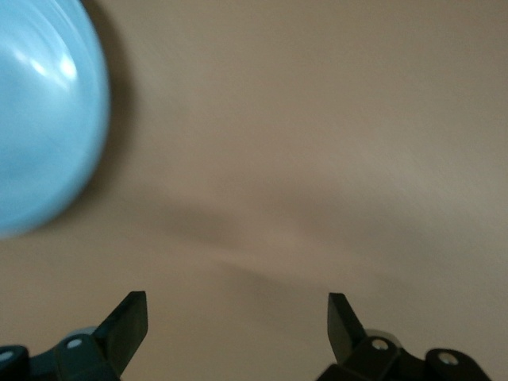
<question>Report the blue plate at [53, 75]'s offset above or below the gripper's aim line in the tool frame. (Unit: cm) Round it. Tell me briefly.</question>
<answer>Shift 14cm up.</answer>
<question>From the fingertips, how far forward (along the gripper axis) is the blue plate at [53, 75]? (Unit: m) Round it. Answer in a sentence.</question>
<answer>Counting only the direction the gripper points, the blue plate at [53, 75] is ahead of the jaw tips by 0.05m.</answer>
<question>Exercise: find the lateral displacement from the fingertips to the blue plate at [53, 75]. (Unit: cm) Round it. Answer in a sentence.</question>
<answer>The lateral shift required before the jaws line up with the blue plate at [53, 75] is 13cm to the left.</answer>
